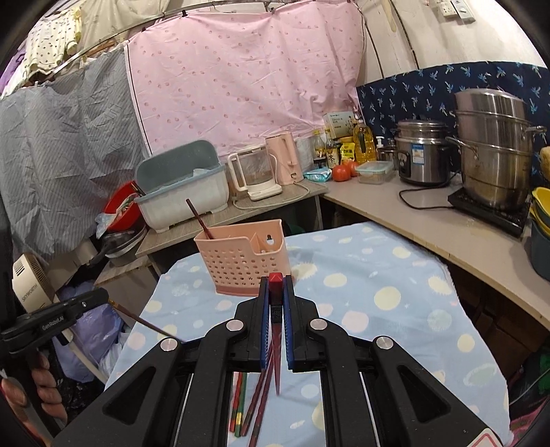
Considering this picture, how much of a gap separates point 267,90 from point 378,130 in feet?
2.361

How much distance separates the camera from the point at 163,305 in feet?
1.537

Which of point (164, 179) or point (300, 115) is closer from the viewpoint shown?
point (164, 179)

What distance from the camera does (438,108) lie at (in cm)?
63.5

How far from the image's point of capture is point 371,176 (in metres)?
0.810

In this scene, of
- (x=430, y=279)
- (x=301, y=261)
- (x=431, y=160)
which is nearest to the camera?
(x=430, y=279)

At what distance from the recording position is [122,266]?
2.602ft

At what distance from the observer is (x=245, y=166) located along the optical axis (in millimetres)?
1054

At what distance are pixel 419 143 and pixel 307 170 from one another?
686mm

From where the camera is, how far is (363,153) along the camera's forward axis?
0.953 meters

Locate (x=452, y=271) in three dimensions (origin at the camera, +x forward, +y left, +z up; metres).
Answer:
(0.368, -0.414, -0.094)

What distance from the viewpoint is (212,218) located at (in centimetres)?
82.0

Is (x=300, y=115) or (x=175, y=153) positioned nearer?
(x=175, y=153)

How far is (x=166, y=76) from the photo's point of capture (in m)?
0.747

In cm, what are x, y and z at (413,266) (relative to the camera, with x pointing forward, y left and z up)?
(40.1, -30.6, -7.8)

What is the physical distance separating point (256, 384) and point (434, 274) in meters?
0.408

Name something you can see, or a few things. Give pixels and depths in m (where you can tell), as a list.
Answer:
- red chopstick (276, 330)
- pink holder (241, 261): 0.418 m

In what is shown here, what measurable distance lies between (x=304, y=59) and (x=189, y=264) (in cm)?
123.6
